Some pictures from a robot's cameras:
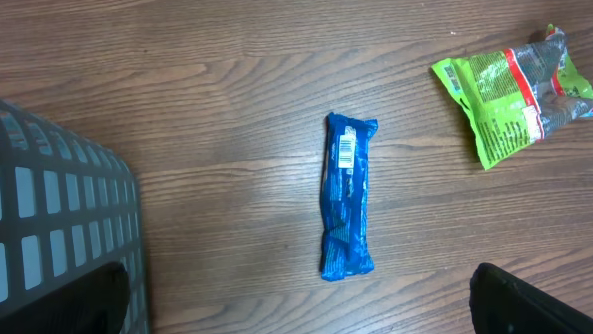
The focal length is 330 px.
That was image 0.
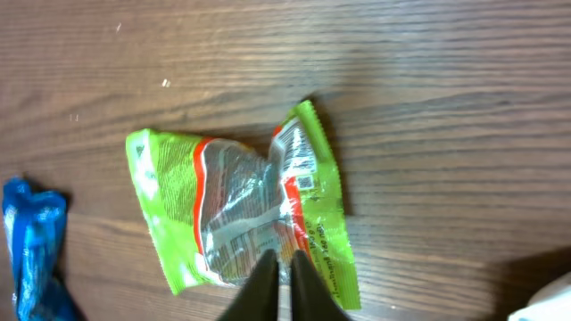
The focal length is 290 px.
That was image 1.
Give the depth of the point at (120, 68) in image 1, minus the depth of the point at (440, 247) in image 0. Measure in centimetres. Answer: -17.1 centimetres.
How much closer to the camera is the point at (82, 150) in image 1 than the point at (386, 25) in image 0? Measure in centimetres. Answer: 15.1 centimetres.
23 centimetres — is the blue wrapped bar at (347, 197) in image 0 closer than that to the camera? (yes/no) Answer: No.
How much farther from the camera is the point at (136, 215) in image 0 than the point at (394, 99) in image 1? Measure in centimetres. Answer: 16.7 centimetres.
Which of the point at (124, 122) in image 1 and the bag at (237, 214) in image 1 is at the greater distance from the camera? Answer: The point at (124, 122) in image 1.
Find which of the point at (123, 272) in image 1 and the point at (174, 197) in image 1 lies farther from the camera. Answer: The point at (123, 272) in image 1.
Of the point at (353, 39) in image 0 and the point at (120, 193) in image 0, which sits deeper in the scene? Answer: The point at (353, 39) in image 0.
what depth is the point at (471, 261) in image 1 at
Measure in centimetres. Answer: 20.8 centimetres.
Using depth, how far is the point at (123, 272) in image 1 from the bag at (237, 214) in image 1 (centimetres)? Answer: 19.1 centimetres.
